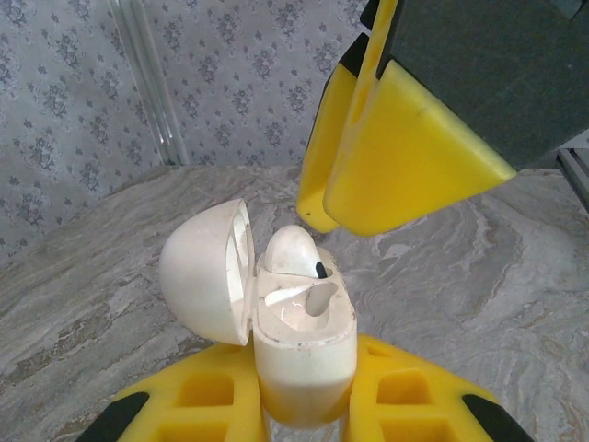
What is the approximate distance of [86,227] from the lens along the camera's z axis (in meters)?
0.526

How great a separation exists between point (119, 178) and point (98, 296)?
35.7cm

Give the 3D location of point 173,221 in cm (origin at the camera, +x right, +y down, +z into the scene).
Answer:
(-16.8, 0.0, 50.9)

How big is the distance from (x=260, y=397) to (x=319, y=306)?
20 millimetres

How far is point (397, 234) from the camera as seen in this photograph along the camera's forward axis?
1.364ft

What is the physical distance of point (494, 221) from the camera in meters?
0.414

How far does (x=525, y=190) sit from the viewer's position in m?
0.467

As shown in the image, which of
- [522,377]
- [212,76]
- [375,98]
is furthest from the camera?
[212,76]

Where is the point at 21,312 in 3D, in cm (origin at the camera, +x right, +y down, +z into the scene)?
(-28.6, 9.6, 37.7)

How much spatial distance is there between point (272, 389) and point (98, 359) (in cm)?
31.0

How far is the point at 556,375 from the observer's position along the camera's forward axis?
0.815ft

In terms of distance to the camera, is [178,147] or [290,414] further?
[178,147]

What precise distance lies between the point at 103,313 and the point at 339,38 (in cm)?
51.4

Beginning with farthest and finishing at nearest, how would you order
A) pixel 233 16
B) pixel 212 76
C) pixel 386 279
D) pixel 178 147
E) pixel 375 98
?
1. pixel 178 147
2. pixel 212 76
3. pixel 233 16
4. pixel 386 279
5. pixel 375 98

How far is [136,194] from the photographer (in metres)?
0.608

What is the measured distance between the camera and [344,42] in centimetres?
57.5

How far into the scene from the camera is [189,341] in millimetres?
316

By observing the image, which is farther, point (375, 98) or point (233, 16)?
point (233, 16)

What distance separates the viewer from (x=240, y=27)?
0.618 m

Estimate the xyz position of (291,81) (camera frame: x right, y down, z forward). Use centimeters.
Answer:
(-0.2, -24.7, 63.7)

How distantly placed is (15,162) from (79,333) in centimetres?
32.0

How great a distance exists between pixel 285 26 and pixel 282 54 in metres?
0.045

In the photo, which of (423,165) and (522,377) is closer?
(423,165)
